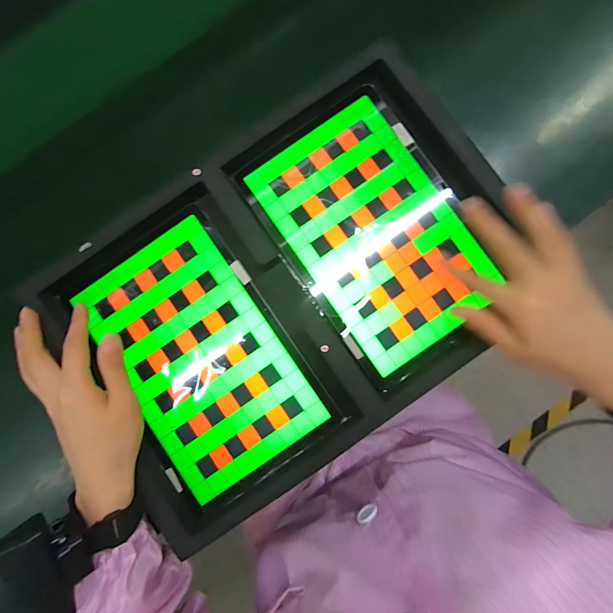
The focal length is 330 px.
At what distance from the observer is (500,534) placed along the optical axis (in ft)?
0.664

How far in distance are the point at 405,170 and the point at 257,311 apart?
7.76 inches

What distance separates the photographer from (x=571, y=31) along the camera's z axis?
771 millimetres

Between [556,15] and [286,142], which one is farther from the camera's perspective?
[556,15]

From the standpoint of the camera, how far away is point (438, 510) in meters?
0.236

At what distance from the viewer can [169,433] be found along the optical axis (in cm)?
30.9

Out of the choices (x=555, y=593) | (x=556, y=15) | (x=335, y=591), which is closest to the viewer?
(x=555, y=593)

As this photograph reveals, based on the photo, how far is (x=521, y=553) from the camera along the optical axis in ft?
0.620

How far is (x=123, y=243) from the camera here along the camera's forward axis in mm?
312

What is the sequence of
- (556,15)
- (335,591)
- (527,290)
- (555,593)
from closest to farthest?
1. (555,593)
2. (335,591)
3. (527,290)
4. (556,15)

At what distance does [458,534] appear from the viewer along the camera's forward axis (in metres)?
0.213

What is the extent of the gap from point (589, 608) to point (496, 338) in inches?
6.31

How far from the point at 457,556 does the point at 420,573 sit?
0.084 ft

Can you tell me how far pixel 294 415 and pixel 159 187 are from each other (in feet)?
0.816

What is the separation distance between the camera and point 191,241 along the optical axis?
316 mm

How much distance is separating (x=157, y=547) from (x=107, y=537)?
2.11 inches

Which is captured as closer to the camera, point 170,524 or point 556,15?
point 170,524

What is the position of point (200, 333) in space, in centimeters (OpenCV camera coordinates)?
(-10.1, 2.6, 31.2)

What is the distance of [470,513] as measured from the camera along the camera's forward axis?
22.2 centimetres

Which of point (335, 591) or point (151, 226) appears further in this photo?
point (151, 226)

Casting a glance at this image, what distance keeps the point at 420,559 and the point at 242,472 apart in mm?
164

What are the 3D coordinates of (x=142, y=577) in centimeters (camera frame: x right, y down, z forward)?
(-13.6, 22.6, 27.2)

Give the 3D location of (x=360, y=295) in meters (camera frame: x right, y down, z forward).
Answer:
(0.051, -0.010, 0.309)
